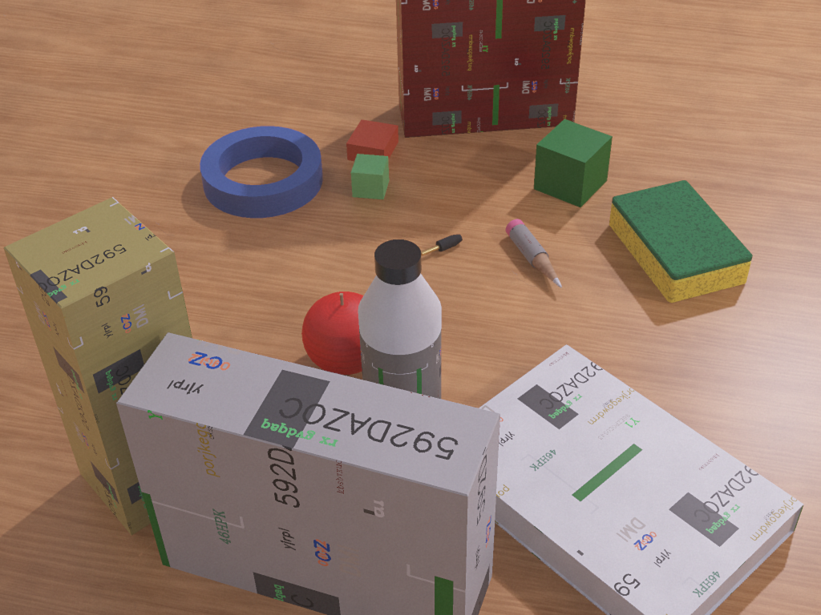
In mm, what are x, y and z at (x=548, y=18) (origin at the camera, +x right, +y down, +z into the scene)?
(123, -260, 1022)

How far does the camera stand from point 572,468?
2.482 feet

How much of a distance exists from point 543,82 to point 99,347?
1.857 ft

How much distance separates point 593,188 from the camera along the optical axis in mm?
1018

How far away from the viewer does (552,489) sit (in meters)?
0.744

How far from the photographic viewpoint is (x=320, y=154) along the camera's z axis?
3.400ft

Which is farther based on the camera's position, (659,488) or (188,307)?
(188,307)

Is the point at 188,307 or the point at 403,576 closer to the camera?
the point at 403,576

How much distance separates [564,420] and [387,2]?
67.4 cm

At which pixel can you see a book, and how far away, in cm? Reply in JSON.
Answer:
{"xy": [628, 494], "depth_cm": 73.9}

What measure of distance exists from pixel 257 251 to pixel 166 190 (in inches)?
5.04

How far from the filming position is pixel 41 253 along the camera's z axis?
2.139 ft

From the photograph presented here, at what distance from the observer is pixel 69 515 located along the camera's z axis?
0.772 meters

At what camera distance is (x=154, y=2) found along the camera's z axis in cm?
130.6

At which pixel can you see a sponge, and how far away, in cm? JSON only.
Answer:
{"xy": [679, 241], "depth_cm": 92.5}

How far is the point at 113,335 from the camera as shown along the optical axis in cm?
65.4

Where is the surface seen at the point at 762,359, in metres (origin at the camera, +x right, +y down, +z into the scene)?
(0.268, 0.040, 0.868)

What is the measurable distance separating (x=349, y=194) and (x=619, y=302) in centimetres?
26.9
